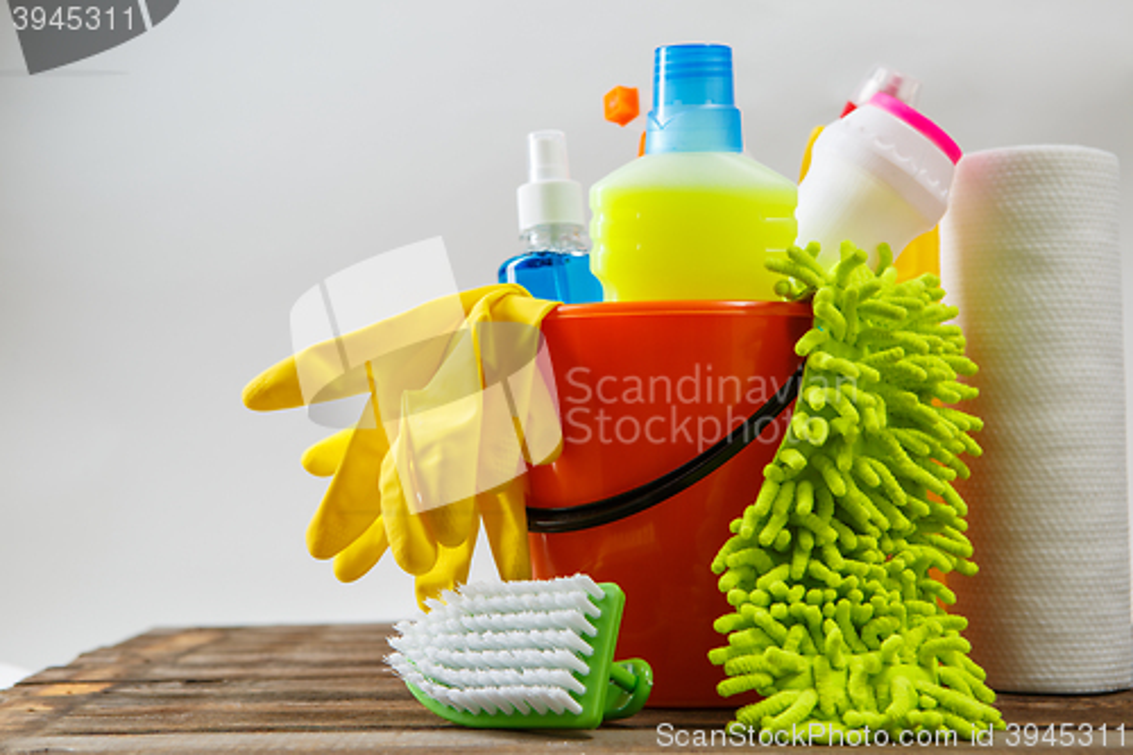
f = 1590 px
The distance between the lens and the white bottle with pink cap near [875, 180] is 78cm.
Measured point to point, the white bottle with pink cap near [875, 180] and point [932, 543] are 18cm apart.
The red bucket near [660, 465] has a depth from the camera of 74cm.
The green microfiber cleaning mitt near [859, 520] appears at a camera distance of 71cm.
In this image, the depth of point [744, 635] is roughly 69cm.
A string stretched from the green microfiber cleaning mitt near [859, 520] to the yellow detergent bottle near [692, 196] would measure 17cm.
